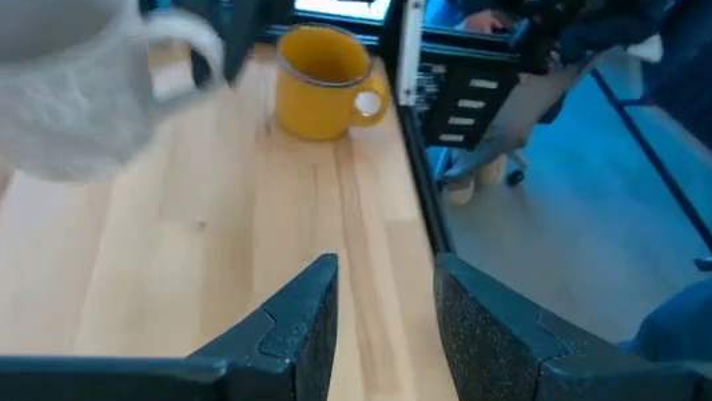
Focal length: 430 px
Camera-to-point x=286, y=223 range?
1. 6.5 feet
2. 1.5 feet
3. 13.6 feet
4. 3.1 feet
2

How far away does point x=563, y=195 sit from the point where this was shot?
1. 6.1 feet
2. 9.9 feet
1

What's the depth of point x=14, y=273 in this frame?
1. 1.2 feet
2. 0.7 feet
1

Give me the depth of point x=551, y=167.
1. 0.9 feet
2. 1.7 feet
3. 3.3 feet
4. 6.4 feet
4

